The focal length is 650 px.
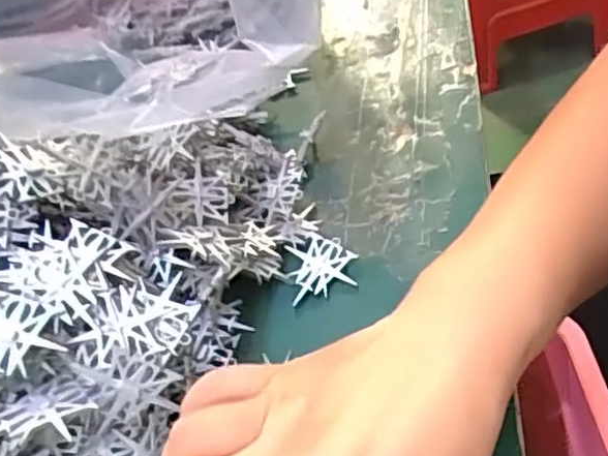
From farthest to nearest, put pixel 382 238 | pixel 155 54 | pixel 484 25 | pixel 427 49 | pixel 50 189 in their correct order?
pixel 484 25 > pixel 155 54 > pixel 427 49 > pixel 382 238 > pixel 50 189

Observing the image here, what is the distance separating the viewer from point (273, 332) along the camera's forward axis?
33.0 cm

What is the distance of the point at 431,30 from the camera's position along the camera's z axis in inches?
17.32

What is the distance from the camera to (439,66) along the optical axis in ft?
1.376

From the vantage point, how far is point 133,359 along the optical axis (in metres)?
0.263

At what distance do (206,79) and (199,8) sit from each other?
0.120 metres

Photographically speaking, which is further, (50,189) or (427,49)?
(427,49)

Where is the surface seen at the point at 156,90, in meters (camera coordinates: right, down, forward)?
(-0.074, -0.071, 0.392)

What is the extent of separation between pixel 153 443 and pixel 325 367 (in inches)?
3.52

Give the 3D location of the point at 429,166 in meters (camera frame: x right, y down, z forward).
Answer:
(0.072, -0.034, 0.371)

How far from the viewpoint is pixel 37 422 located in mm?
253

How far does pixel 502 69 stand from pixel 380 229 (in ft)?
4.027

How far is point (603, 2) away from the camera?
1375 mm

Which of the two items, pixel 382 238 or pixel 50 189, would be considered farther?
pixel 382 238

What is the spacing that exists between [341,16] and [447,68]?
95 millimetres

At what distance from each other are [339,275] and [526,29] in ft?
3.955

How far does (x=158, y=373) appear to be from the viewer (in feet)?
0.868

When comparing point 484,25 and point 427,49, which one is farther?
point 484,25

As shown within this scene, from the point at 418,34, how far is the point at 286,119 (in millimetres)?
104

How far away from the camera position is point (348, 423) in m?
0.207

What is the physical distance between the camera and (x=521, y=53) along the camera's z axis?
1436 mm

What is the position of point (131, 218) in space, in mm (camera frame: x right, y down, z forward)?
(-75, -2, 325)

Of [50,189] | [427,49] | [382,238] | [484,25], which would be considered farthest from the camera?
[484,25]
